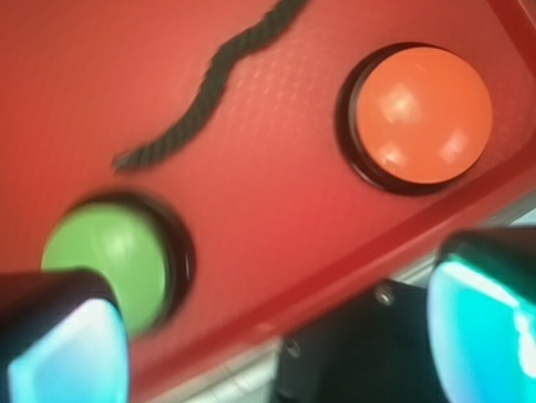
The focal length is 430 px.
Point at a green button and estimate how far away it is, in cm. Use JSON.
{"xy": [110, 239], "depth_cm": 21.8}
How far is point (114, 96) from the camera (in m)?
0.26
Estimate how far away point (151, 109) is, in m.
0.26
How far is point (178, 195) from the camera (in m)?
0.25
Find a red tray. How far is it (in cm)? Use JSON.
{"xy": [50, 53], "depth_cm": 26.2}
